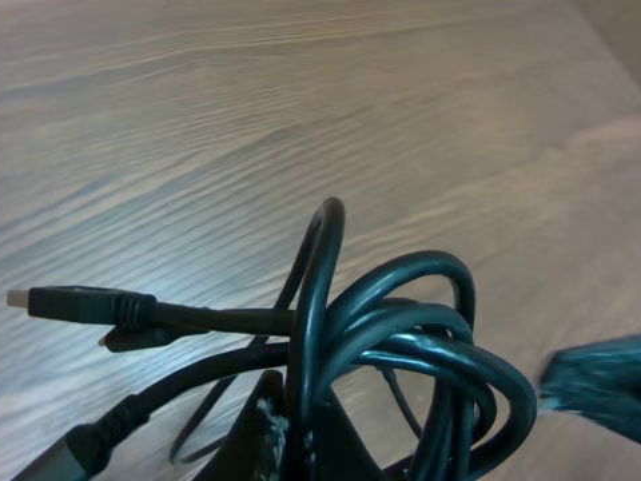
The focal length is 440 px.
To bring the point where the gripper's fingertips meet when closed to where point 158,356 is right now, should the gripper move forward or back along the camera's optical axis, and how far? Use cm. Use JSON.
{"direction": "forward", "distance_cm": 19.3}

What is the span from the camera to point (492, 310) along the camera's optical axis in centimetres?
40.8

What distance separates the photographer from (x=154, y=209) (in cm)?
32.5

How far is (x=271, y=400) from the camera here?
0.08m

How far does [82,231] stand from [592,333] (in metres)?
0.47

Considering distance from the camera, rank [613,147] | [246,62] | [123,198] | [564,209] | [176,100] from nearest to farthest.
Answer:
[123,198], [176,100], [246,62], [564,209], [613,147]

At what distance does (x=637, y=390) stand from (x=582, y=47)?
0.70 meters

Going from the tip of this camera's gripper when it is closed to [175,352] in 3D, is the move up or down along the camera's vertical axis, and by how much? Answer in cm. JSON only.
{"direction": "down", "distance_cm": 4.3}

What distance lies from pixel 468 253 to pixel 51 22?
423mm

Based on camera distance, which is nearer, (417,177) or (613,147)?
(417,177)

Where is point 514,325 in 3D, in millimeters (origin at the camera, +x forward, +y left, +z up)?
(412, -181, -79)

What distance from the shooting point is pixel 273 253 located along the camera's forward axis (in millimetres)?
348

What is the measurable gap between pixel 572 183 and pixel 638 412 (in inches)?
18.10

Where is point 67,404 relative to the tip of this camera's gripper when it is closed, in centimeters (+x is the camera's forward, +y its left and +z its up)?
(16.3, 15.0, -6.7)

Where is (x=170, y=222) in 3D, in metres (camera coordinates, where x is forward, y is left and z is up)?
(0.326, 0.115, 0.014)

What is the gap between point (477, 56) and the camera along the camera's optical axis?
0.56m

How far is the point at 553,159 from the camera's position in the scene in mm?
530

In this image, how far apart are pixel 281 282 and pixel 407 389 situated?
13.2cm

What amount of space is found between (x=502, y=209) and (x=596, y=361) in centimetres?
36.6

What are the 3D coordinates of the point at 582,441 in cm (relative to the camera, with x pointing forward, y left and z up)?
(39.0, -23.2, -17.8)

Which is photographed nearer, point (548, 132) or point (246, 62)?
point (246, 62)

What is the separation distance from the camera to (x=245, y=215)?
0.35 metres

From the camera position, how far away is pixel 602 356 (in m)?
0.12

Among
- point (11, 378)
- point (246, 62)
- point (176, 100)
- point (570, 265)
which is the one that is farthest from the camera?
point (570, 265)

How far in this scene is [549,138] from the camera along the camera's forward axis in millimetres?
544

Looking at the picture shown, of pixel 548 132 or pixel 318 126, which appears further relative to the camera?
pixel 548 132

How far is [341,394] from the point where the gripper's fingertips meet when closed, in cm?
24.5
